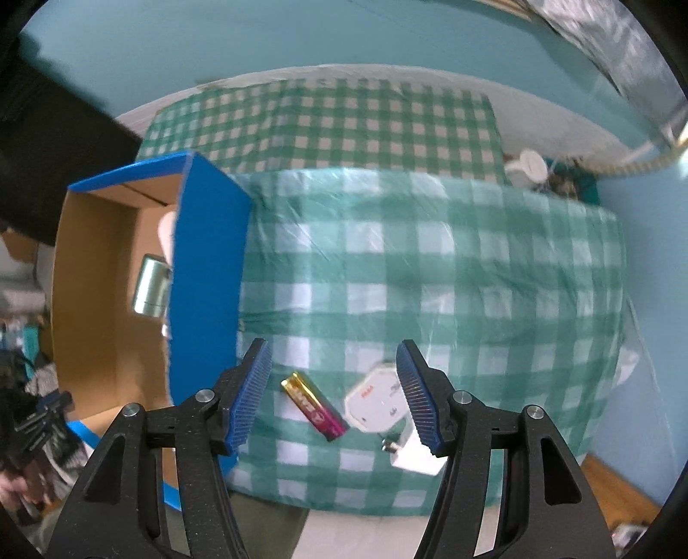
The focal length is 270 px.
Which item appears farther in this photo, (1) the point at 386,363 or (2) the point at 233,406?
(1) the point at 386,363

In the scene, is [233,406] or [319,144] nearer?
[233,406]

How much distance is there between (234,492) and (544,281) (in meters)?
0.450

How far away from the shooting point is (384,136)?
23.62 inches

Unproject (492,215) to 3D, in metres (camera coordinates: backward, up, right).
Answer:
(-0.231, 0.064, 0.163)

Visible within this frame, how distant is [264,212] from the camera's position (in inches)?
10.23

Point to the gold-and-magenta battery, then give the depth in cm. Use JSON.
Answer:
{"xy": [314, 406], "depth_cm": 23.2}

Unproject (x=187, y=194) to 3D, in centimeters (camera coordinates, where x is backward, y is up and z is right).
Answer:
(-15.6, 5.7, -9.9)

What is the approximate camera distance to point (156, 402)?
10.45 inches

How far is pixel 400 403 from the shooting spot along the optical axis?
0.212 m

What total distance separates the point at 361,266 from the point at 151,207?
0.280m

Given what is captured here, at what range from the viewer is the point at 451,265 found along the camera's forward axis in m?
0.235

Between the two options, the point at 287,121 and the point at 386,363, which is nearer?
the point at 386,363

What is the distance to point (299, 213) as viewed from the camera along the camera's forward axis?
255 mm

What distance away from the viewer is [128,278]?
0.924 ft

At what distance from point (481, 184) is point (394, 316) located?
0.165 metres

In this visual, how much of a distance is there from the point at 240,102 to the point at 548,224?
832mm

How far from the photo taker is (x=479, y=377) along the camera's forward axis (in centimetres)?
22.3
